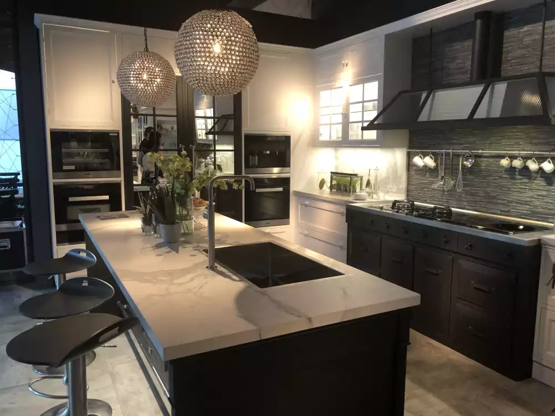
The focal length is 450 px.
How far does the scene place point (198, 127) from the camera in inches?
185

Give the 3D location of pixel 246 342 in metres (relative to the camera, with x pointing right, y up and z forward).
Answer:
(-0.10, -0.42, 1.42)

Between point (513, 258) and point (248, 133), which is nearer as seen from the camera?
point (513, 258)

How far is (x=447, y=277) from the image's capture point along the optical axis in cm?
327

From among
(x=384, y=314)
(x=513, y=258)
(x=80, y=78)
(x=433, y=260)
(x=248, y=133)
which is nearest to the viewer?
(x=384, y=314)

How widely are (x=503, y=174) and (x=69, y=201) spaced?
12.3ft

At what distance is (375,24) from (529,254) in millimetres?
2671

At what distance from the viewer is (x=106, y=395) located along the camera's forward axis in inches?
105

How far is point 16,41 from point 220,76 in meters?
3.10

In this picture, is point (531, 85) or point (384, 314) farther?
point (531, 85)

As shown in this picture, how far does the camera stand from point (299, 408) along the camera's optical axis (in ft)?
5.28

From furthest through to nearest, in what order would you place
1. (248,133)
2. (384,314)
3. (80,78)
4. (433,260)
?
1. (248,133)
2. (80,78)
3. (433,260)
4. (384,314)

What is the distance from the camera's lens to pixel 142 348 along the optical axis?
1.82m

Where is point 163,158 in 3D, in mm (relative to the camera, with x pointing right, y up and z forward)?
(-698, 304, 2760)

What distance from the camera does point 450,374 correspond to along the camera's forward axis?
2.95m

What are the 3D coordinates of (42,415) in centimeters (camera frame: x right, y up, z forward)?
(-125, -111, 241)

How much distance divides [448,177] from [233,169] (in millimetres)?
2210

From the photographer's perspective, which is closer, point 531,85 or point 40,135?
point 531,85

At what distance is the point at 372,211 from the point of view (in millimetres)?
3967

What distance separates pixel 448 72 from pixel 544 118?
1.47 metres

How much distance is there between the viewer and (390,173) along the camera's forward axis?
4664mm

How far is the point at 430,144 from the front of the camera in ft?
13.6

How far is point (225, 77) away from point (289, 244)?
1.01m
